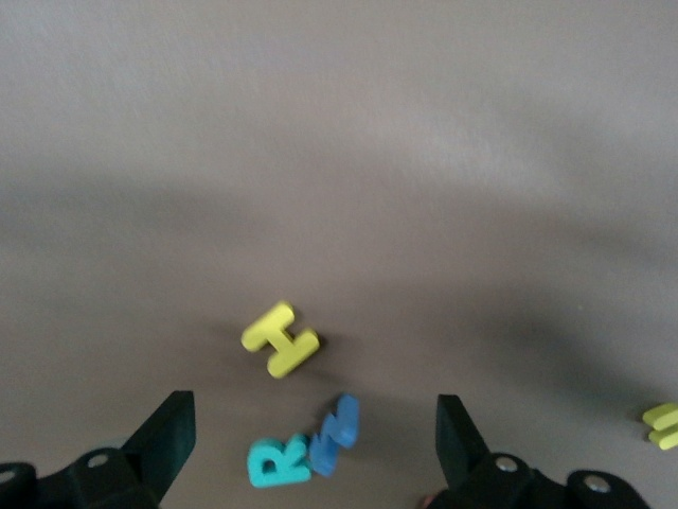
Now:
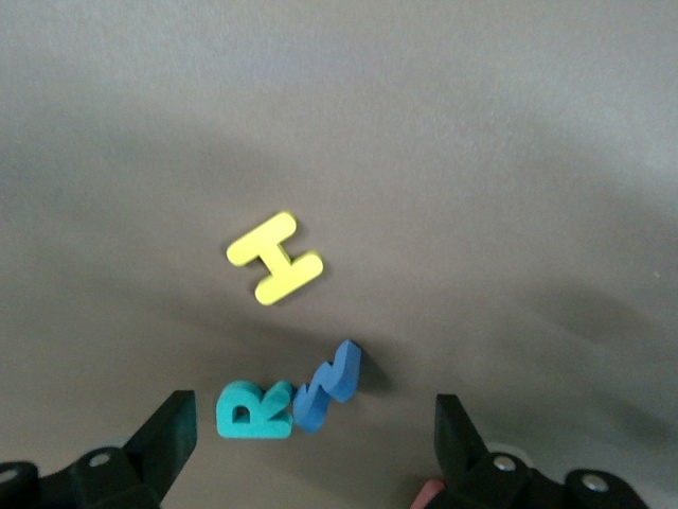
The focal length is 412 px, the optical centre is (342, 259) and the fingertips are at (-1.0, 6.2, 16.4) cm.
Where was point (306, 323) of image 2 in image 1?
[312, 387]
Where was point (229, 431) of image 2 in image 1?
[260, 480]
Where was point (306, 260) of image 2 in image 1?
[304, 337]
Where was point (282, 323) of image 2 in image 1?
[293, 391]
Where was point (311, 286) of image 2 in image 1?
[312, 359]
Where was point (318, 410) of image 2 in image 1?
[330, 456]
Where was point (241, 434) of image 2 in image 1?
[269, 482]
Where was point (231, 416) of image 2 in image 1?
[260, 468]
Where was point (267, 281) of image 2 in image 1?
[275, 358]
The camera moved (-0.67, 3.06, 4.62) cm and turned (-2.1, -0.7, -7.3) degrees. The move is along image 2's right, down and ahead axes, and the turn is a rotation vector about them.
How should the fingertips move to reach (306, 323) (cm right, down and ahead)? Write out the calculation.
In image 1: (312, 387)
Lens distortion: small
Without the rotation = (312, 387) rotated by (2.1, 0.7, 7.3) degrees = (302, 366)
Disparity in y = 366 − 323 = 43 px
Pixels from centre = 366 − 259 = 107 px
Depth = (focal length × move down − pixels from centre × move ahead) ÷ disparity = (412 × 3.06 − 107 × 4.62) ÷ 43 = (1260.72 − 494.34) ÷ 43 = 766.38 ÷ 43 = 17.8 cm
Right of the camera = (x − centre x) × depth ÷ focal length = (306 − 342) × 17.8 ÷ 412 = -1.6 cm
Down from the camera = (y − centre y) × depth ÷ focal length = (323 − 259) × 17.8 ÷ 412 = 2.8 cm
Offset = (right, down, depth) − fingertips = (-1.6, 2.8, 17.8) − (-1.0, 6.2, 16.4) = (-0.6, -3.4, 1.4) cm
Between the fingers? no
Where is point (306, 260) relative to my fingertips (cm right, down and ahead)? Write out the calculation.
In image 1: (304, 337)
Lens distortion: small
Without the rotation = (304, 337) rotated by (2.1, 0.7, 7.3) degrees = (301, 316)
Disparity in y = 316 − 260 = 56 px
Pixels from centre = 316 − 259 = 57 px
Depth = (focal length × move down − pixels from centre × move ahead) ÷ disparity = (412 × 3.06 − 57 × 4.62) ÷ 56 = (1260.72 − 263.34) ÷ 56 = 997.38 ÷ 56 = 17.8 cm
Right of the camera = (x − centre x) × depth ÷ focal length = (306 − 342) × 17.8 ÷ 412 = -1.6 cm
Down from the camera = (y − centre y) × depth ÷ focal length = (260 − 259) × 17.8 ÷ 412 = 0.0 cm
Offset = (right, down, depth) − fingertips = (-1.6, 0.0, 17.8) − (-1.0, 6.2, 16.4) = (-0.6, -6.2, 1.4) cm
Between the fingers? no
